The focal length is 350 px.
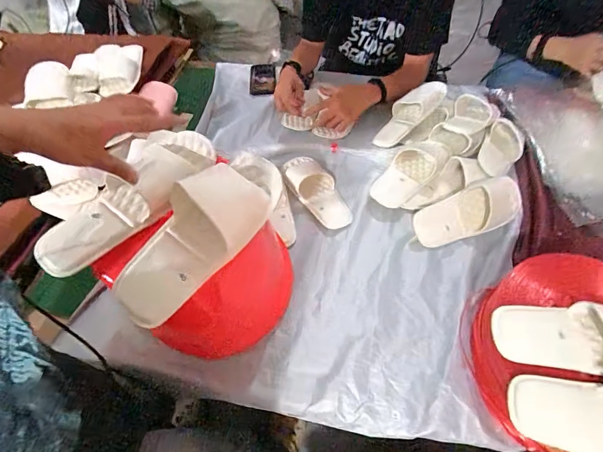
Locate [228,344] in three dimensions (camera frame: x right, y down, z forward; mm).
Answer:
(-135, 218, 640)

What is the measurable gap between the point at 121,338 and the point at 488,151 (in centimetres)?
89.2

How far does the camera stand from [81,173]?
0.768 metres

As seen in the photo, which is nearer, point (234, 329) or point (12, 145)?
point (12, 145)

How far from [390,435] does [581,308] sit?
339mm

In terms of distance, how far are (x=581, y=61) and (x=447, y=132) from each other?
46.4 centimetres

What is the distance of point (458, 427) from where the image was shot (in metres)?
0.544

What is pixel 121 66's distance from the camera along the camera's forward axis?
976 mm

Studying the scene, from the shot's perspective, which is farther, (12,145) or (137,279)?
(137,279)

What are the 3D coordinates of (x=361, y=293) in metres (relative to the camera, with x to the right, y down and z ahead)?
(0.118, 0.132, 0.685)

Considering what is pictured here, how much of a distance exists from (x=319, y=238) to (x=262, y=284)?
174 mm

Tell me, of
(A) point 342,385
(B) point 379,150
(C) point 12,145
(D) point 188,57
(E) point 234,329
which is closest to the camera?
(C) point 12,145

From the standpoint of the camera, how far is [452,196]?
742mm

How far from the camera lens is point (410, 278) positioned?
0.696m

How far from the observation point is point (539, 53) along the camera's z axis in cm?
99.4

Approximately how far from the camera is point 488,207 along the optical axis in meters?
0.704

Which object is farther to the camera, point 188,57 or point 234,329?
point 188,57

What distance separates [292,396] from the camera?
59.1cm

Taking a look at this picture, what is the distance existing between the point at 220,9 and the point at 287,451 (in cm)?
200.1

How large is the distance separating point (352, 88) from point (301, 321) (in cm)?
61.3

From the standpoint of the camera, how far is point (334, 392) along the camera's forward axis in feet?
1.923

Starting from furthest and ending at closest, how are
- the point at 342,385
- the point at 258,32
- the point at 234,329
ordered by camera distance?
the point at 258,32, the point at 234,329, the point at 342,385

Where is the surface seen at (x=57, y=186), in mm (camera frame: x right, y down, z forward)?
(-531, -87, 757)
